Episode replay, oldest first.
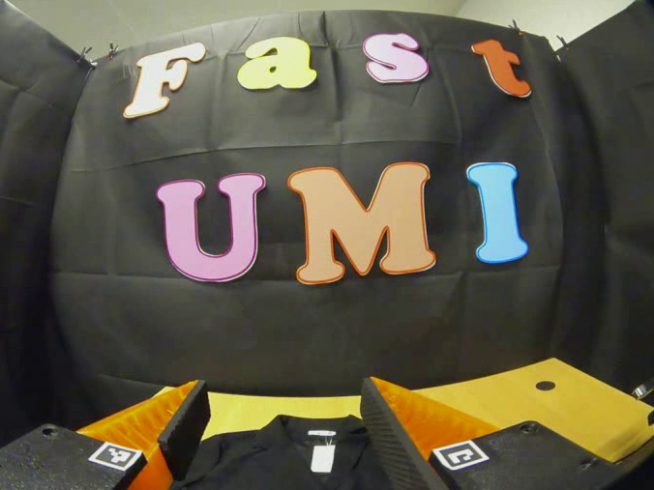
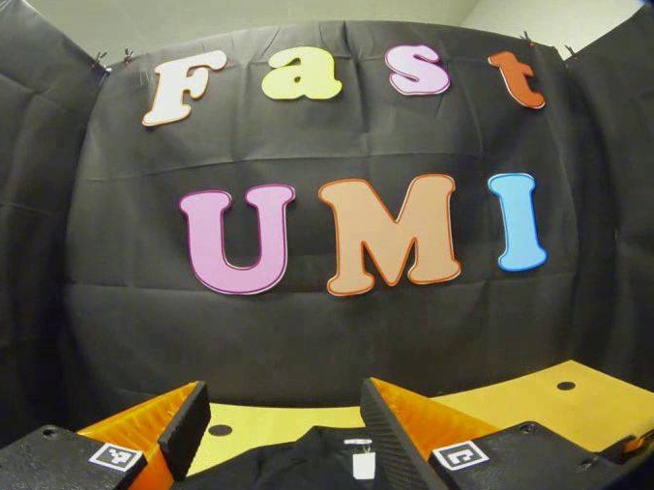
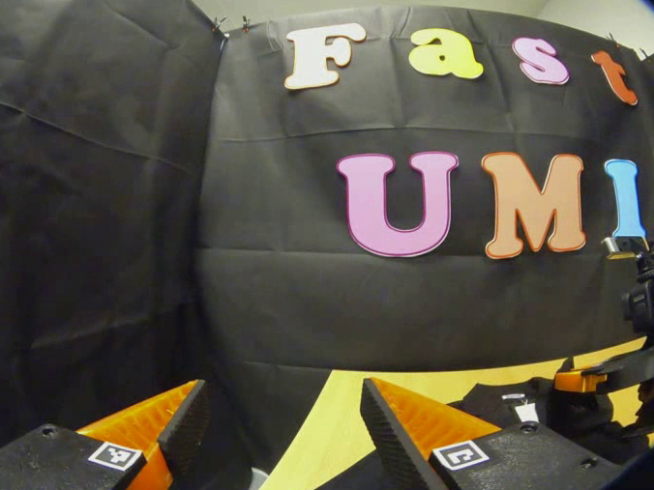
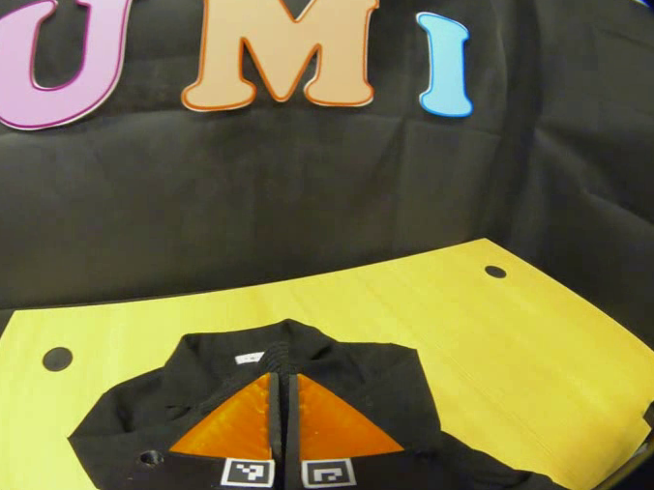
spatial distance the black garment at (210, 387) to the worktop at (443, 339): 0.35 metres
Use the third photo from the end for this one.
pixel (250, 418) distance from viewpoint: 0.60 metres
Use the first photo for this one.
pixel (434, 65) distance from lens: 0.71 metres
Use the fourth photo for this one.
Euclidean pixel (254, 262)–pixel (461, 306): 0.41 metres
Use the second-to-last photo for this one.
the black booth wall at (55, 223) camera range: 0.35 metres
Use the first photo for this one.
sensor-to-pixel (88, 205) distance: 0.74 metres
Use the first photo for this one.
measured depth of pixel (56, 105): 0.64 metres
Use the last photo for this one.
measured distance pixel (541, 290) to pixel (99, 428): 0.84 metres
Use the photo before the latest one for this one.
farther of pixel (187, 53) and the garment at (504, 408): pixel (187, 53)
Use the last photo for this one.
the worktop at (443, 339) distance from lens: 0.45 metres
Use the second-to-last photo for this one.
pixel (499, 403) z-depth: 0.46 metres
